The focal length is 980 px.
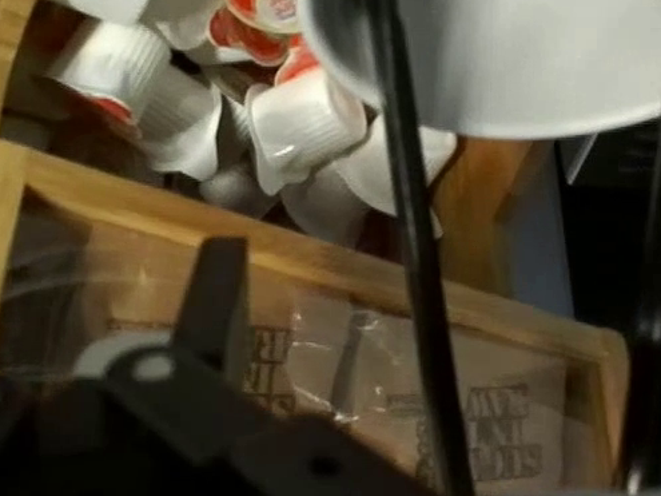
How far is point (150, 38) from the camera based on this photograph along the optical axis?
27.6 centimetres

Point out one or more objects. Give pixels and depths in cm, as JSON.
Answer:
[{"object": "cup", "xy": [532, 48], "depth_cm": 19.6}]

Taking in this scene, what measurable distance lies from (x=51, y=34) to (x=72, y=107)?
0.072 feet

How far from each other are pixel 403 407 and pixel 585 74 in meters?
0.09

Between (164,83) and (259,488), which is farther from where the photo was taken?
(164,83)

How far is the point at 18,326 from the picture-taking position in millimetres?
185

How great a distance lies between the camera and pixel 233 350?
0.14 meters

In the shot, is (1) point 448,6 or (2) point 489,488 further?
(2) point 489,488

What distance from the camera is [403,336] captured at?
236 mm

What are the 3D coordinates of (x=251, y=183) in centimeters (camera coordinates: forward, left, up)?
(33.3, 2.7, 2.2)

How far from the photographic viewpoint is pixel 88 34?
0.893ft

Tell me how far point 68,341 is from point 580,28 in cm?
11.9

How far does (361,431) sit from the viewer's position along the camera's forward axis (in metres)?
0.23

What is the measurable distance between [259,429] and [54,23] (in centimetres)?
20.2

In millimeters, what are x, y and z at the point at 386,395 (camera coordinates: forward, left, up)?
(235, -13, -34)

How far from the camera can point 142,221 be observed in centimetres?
19.9

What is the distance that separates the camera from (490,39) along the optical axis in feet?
0.65

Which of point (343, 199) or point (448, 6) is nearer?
point (448, 6)
